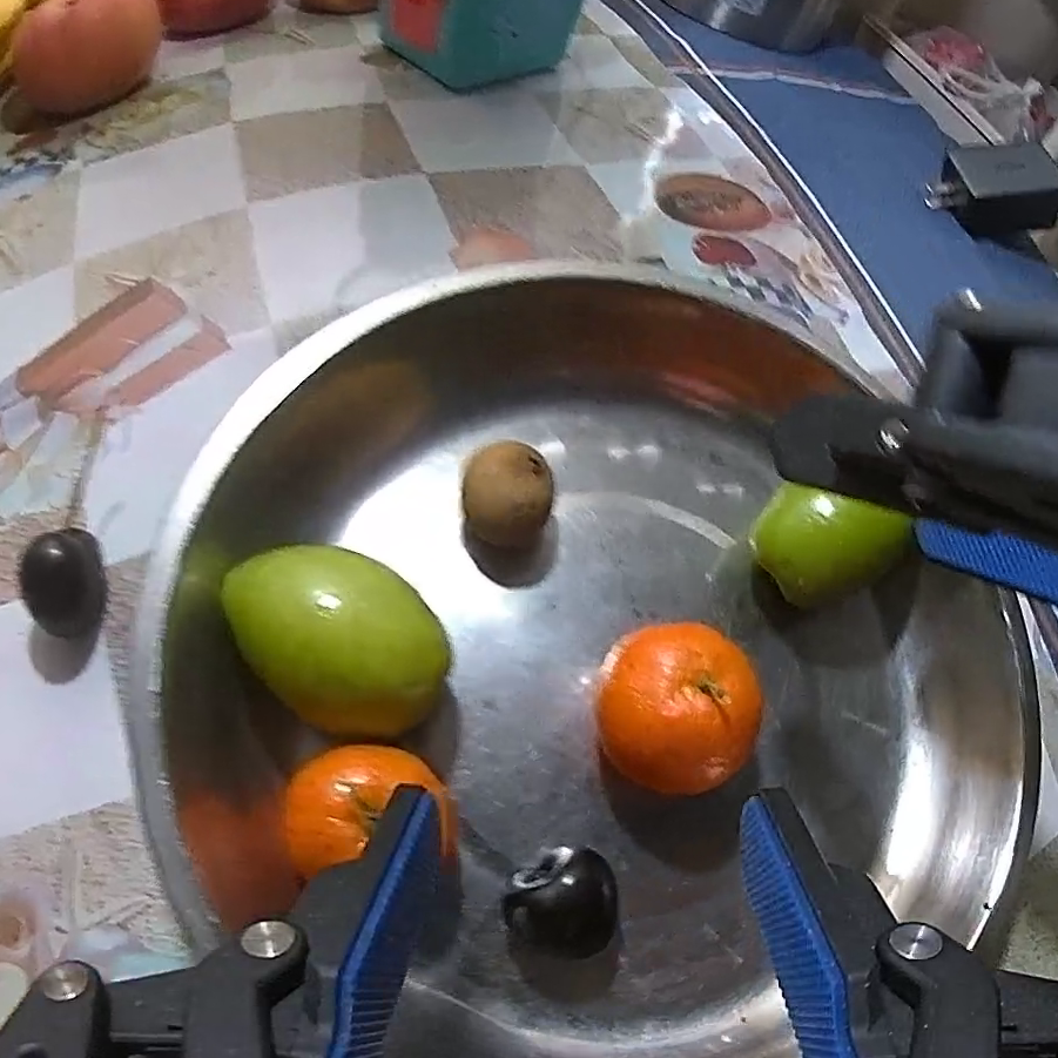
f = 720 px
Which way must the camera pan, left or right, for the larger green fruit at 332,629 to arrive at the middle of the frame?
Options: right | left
left
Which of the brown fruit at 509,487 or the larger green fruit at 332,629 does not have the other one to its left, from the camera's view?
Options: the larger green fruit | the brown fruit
the larger green fruit
